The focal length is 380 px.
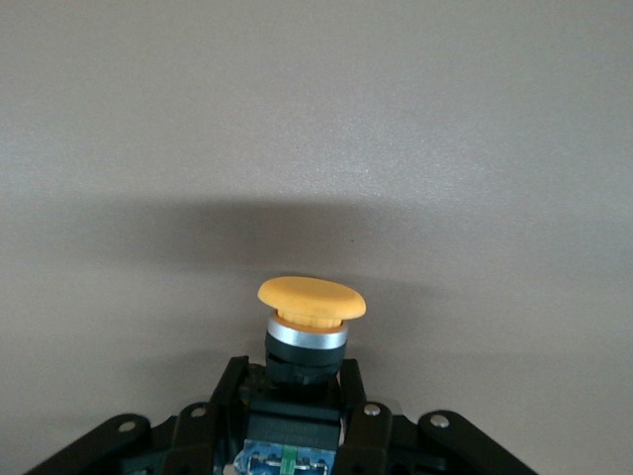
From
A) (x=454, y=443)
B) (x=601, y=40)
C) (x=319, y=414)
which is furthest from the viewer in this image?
(x=601, y=40)

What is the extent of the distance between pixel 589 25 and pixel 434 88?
7.4 cm

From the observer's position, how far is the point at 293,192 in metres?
0.176

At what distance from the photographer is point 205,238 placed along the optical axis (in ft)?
0.583

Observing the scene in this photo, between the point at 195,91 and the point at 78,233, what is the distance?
85 mm

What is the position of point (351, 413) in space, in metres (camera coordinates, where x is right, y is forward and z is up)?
(0.010, 0.120, -0.055)

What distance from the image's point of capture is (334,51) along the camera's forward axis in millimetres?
170

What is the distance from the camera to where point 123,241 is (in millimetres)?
178

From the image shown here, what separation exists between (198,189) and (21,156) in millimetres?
83

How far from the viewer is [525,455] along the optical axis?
187 millimetres

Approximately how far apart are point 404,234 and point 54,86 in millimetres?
172

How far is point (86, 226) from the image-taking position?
17.7 cm

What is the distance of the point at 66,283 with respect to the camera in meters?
0.179

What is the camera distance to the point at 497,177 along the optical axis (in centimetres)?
17.5

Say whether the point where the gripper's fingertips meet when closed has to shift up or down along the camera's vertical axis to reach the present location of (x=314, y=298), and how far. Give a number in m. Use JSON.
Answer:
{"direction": "up", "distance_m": 0.039}

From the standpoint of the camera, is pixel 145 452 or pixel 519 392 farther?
pixel 519 392

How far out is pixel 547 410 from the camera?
185 mm

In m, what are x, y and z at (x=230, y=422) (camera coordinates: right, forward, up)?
(-0.029, 0.126, -0.061)

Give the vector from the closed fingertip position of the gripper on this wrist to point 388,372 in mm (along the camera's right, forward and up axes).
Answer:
(44, 19, -4)

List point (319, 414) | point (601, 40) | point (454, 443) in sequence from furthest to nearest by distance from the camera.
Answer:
1. point (601, 40)
2. point (319, 414)
3. point (454, 443)

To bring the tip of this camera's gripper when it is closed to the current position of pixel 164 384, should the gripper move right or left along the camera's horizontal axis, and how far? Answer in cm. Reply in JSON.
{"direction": "left", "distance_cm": 6.4}

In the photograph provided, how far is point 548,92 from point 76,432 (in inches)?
10.84

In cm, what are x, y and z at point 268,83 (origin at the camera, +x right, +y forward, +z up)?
(-2.3, 17.1, 7.0)

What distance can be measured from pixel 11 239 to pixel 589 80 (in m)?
0.276

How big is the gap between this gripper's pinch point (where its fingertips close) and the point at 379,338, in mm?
45

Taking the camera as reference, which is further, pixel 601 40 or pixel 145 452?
pixel 601 40

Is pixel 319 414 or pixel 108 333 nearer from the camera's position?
pixel 319 414
